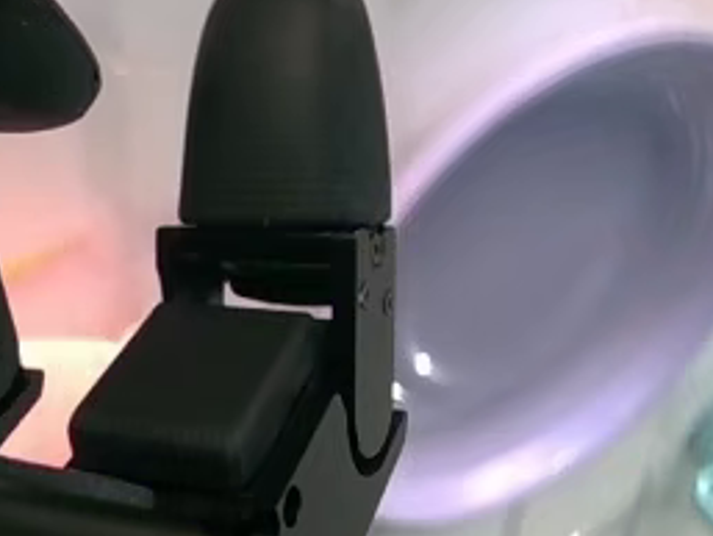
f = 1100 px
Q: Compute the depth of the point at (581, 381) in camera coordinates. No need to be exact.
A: 0.44m
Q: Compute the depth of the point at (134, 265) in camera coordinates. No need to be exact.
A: 0.30m
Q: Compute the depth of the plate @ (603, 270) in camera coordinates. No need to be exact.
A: 0.42m
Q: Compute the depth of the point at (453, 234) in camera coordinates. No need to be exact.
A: 0.36m
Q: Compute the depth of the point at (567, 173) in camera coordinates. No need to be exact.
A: 0.38m
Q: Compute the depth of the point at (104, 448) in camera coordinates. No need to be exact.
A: 0.11m
